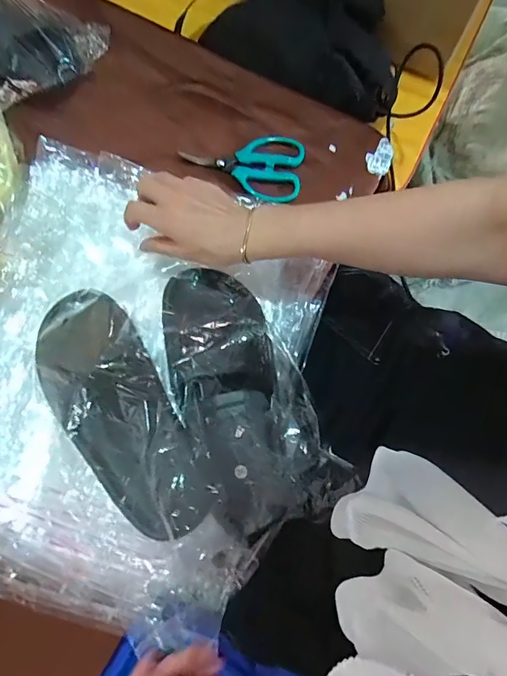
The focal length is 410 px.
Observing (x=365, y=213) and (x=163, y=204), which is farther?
(x=163, y=204)

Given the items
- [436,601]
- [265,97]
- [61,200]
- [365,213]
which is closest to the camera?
[436,601]

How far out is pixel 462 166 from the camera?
0.751 metres

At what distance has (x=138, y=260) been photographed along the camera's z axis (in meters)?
0.467

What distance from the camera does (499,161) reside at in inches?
31.73

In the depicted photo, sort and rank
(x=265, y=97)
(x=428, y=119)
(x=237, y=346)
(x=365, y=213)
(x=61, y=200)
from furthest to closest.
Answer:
(x=428, y=119), (x=265, y=97), (x=61, y=200), (x=237, y=346), (x=365, y=213)

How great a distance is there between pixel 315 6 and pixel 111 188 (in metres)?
0.344

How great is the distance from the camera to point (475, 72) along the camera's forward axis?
82.4cm

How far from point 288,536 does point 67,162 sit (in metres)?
0.491

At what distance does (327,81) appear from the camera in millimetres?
545

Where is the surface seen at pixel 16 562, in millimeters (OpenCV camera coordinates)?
(-240, 228, 420)

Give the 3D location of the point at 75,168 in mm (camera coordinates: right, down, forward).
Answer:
(-201, -191, 466)

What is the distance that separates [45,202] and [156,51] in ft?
0.869

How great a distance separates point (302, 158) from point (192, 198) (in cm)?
19.1

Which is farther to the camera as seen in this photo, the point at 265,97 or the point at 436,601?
the point at 265,97

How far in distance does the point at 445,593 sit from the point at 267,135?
51.2cm

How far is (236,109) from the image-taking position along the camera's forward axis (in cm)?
54.3

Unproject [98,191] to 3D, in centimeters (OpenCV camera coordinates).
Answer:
(-17.4, -16.6, 46.6)

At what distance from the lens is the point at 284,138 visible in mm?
518

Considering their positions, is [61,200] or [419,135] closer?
[61,200]

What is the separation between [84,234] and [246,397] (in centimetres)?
26.1

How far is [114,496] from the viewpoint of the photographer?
1.289ft

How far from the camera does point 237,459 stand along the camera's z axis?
0.427 meters
